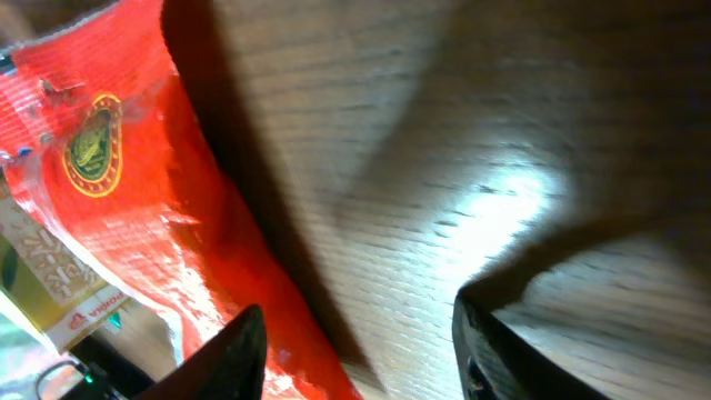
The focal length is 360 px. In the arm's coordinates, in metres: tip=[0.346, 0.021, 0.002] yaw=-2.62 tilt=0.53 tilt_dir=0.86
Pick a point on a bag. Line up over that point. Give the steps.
Bag: at (117, 181)
Where the gripper would land: (382, 283)
Error right in the image ≈ -0.064 m
Error up in the image ≈ 0.033 m
Image right, in the arm's axes = (cos(yaw), sin(yaw)) = (cos(-2.62), sin(-2.62)) = (-0.867, -0.498)
Image up, in the arm's axes = (-sin(yaw), cos(yaw)) = (0.498, -0.867)
Move = error right × image right + error up × image up = -0.064 × (-0.867, -0.498) + 0.033 × (0.498, -0.867) = (0.072, 0.003) m
Goal = tip + move = (0.346, 0.021) + (0.072, 0.003) = (0.418, 0.024) m
Length of the move = √(0.072² + 0.003²) = 0.072 m
Lined up before moving (within 0.02 m)? 0.072 ≥ 0.02, so no
